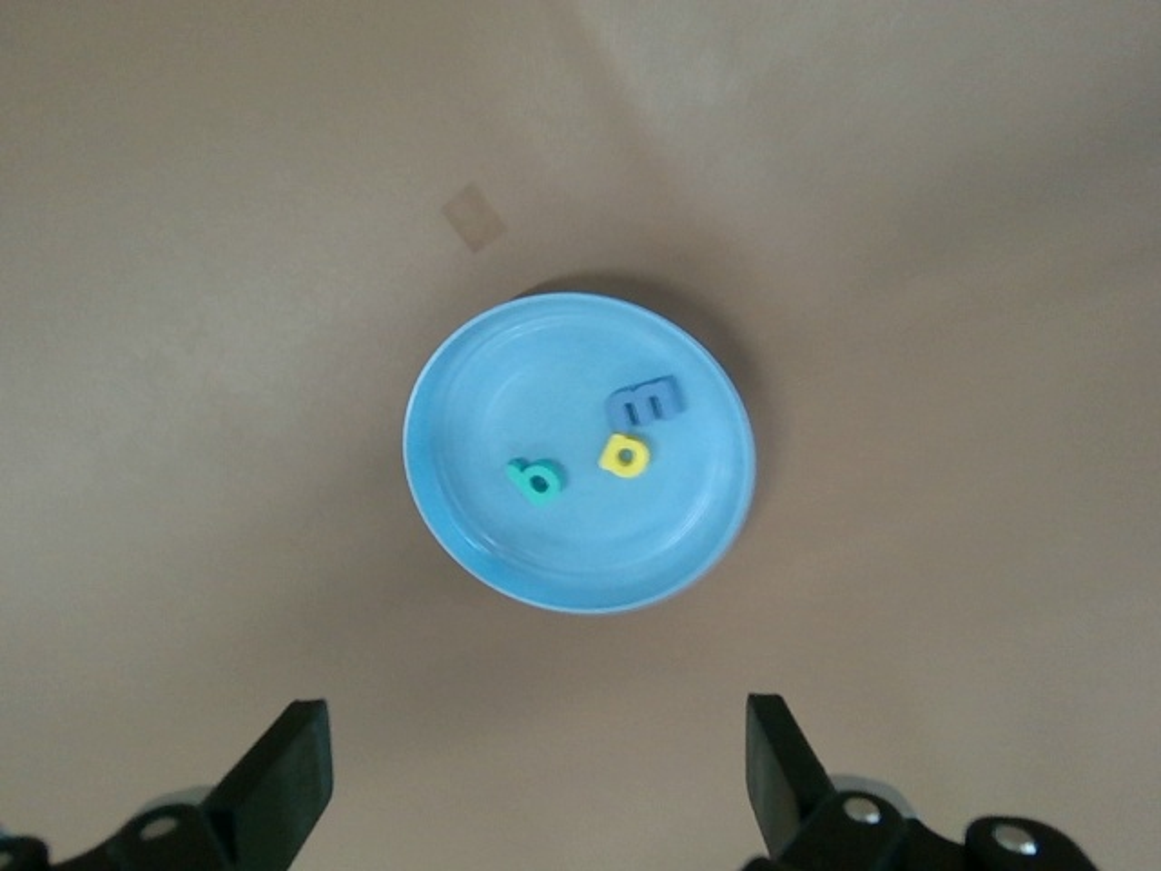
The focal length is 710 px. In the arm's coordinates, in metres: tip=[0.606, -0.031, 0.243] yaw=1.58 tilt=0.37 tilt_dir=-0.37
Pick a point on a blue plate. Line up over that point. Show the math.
Blue plate: pixel (514, 418)
Going straight down, the gripper lands at: (629, 369)
Gap right in the picture ≈ -0.067 m
Gap up in the picture ≈ -0.031 m
Picture right, in the arm's axes = (cos(yaw), sin(yaw)) = (cos(1.58), sin(1.58)) = (-0.009, 1.000)
Picture up, in the arm's axes = (-sin(yaw), cos(yaw)) = (-1.000, -0.009)
Move = gap right · picture right + gap up · picture up = -0.067 · (-0.009, 1.000) + (-0.031) · (-1.000, -0.009) = (0.032, -0.067) m
Target = tip + move = (0.606, -0.031) + (0.032, -0.067) = (0.638, -0.098) m
Distance to move = √(0.032² + (-0.067)²) = 0.074 m
Lined up already (within 0.02 m)? 0.074 ≥ 0.02, so no
